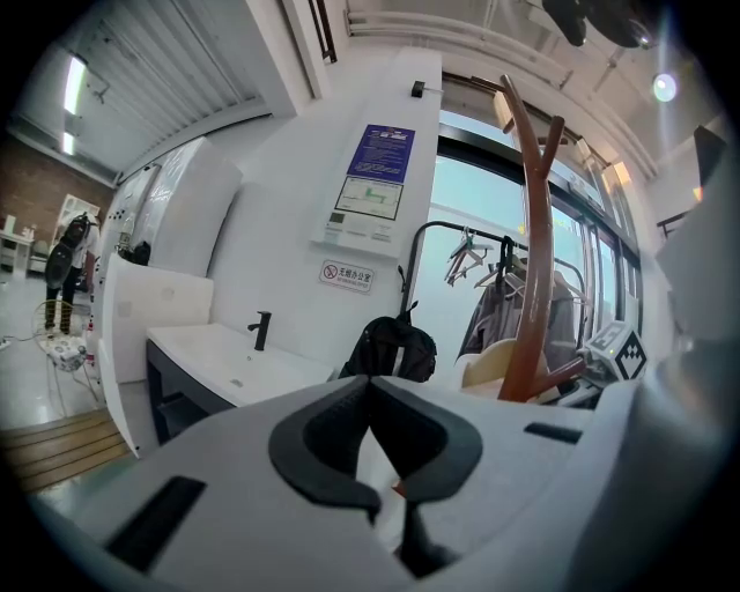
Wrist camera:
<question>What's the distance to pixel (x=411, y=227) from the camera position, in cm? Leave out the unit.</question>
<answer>76.1</answer>
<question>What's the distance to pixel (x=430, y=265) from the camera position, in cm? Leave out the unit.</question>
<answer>106.8</answer>
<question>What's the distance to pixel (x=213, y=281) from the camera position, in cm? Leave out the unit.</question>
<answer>79.6</answer>
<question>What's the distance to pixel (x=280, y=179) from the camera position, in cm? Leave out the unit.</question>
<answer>85.3</answer>
